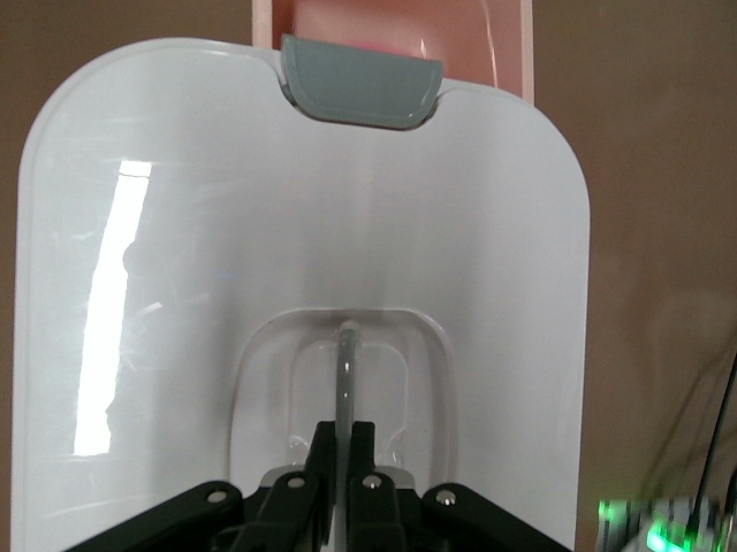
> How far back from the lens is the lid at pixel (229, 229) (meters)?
0.177 m.
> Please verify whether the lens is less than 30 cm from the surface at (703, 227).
No.
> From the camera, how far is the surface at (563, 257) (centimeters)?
19.8 cm.
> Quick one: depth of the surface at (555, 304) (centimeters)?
19.9 cm.
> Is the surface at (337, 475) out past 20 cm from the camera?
No.
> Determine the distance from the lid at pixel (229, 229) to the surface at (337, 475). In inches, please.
4.0 in.
